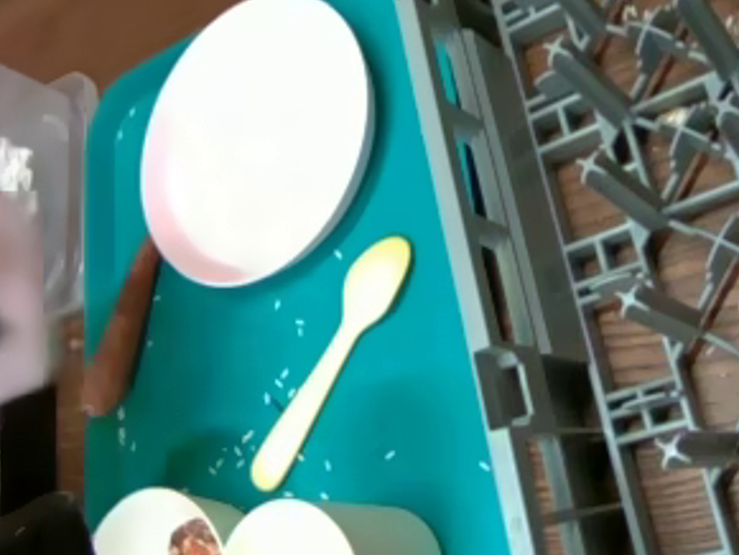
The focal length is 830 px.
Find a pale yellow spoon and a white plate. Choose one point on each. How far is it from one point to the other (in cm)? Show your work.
Pale yellow spoon: at (375, 276), depth ≈ 44.7 cm
White plate: at (263, 113), depth ≈ 52.2 cm
Gap across the image ≈ 12.8 cm
Depth gap = 52.2 - 44.7 = 7.5 cm
Total distance = √(gap across the image² + depth gap²) = √(12.8² + 7.5²) = 14.8 cm
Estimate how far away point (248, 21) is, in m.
0.528
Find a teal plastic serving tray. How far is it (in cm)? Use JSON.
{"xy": [233, 339], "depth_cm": 49.9}
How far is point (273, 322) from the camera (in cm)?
48.4
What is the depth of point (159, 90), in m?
0.589
